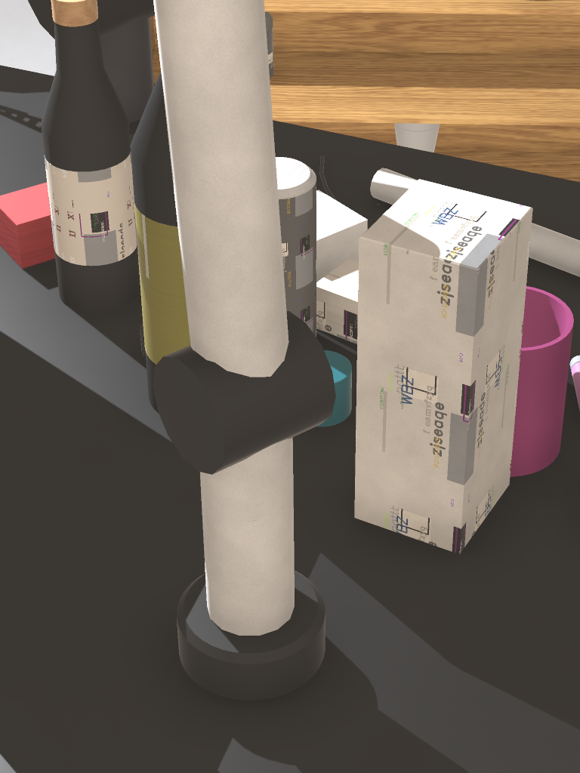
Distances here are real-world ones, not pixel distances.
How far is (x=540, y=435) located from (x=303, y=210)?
0.697ft

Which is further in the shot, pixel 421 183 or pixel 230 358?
pixel 421 183

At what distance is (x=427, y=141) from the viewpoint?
290.9 cm

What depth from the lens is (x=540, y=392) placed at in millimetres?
1021

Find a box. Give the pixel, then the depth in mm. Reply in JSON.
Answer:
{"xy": [439, 361], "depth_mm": 925}

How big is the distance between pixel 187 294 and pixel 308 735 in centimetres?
25.2

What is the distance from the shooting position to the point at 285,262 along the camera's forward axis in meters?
1.112

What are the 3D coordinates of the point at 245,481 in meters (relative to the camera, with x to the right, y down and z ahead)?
(-0.022, 0.047, 0.831)

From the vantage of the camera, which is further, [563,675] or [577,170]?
[577,170]

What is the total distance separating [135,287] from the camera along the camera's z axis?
4.007 feet

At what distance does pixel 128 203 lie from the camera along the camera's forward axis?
1179mm

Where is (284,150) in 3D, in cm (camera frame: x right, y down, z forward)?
(-0.5, -19.8, 141.3)

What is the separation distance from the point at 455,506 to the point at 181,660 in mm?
184

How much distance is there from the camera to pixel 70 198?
3.805 ft

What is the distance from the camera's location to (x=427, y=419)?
3.124ft

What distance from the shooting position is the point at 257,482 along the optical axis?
83.2cm

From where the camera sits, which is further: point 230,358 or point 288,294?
point 288,294

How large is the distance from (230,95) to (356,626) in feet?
1.147
